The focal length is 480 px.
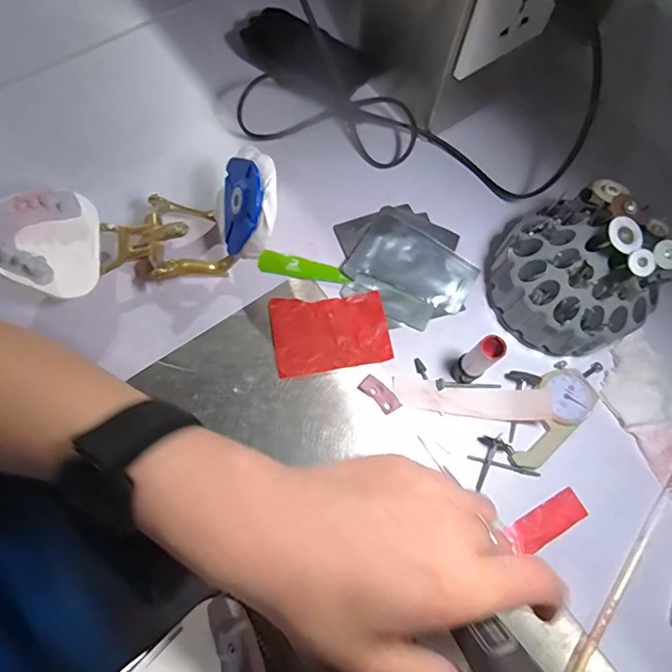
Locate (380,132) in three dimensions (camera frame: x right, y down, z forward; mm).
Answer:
(37, -171, 405)

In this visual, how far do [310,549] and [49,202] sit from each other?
275mm

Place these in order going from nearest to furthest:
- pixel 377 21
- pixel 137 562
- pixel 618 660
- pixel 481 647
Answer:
pixel 481 647 → pixel 137 562 → pixel 618 660 → pixel 377 21

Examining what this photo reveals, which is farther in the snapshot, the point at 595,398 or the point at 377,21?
the point at 377,21

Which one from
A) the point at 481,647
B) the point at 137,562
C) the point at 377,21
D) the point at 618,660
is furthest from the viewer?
the point at 377,21

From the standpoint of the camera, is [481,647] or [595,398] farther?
[595,398]

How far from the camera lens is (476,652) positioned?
204 mm

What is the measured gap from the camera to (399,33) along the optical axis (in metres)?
0.378

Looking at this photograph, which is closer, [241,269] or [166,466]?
[166,466]

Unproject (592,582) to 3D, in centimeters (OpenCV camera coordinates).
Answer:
(16.2, 15.6, 30.6)

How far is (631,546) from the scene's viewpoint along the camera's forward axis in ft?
1.021

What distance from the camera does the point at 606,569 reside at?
0.307 meters

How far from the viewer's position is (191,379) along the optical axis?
33.2 cm

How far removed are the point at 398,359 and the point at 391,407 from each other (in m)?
0.036

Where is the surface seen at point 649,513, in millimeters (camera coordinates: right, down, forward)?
(205, 117, 318)

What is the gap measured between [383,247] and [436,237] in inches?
1.82

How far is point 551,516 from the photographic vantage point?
1.036ft

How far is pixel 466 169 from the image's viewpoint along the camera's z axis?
0.400m

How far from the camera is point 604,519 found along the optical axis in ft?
1.041

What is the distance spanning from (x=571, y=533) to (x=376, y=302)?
0.662 feet

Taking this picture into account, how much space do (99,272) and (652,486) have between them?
404mm

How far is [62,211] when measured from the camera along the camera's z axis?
322 millimetres

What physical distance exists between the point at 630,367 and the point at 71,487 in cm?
35.9
